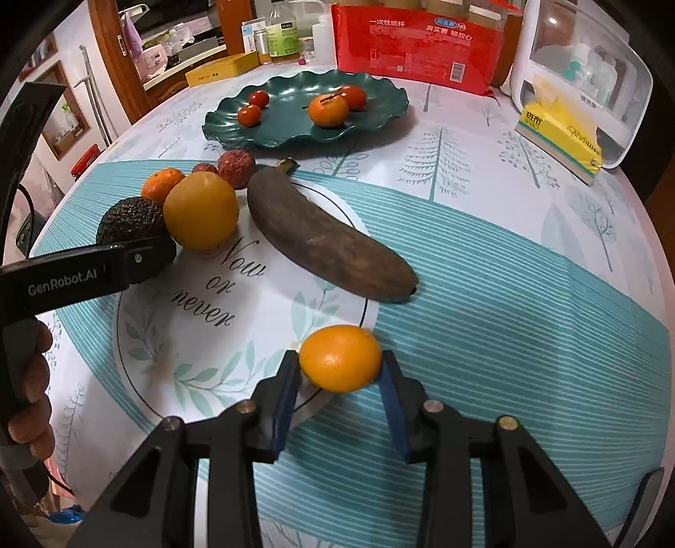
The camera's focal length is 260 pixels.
How far should the jaws open to grab the small orange kumquat? Round it.
Answer:
4 cm
